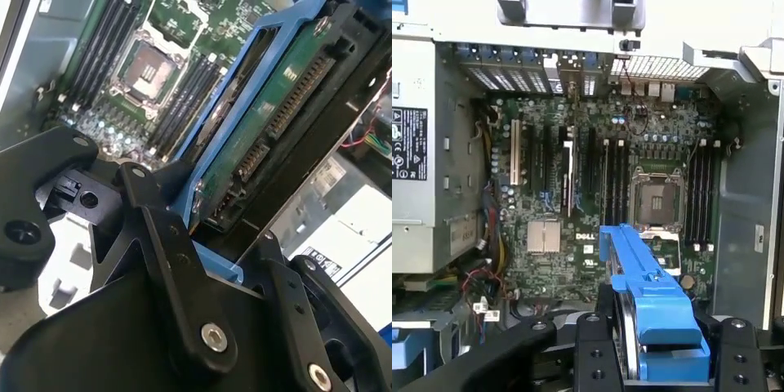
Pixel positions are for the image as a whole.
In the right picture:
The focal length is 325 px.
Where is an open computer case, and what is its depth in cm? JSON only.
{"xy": [751, 205], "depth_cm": 39.1}
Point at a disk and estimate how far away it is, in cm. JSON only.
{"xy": [655, 306], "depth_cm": 11.4}
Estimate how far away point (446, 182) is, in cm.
32.0
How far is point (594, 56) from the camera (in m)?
0.32
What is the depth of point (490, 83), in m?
0.40
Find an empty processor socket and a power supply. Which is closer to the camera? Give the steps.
Empty processor socket: at (655, 199), depth ≈ 46.5 cm
Power supply: at (396, 155), depth ≈ 29.0 cm
Comparison: 29.0 < 46.5
Closer to the camera: power supply
